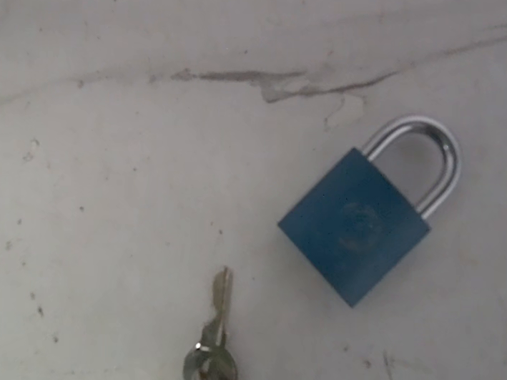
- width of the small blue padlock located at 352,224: 1 inch
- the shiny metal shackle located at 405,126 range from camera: 4 inches
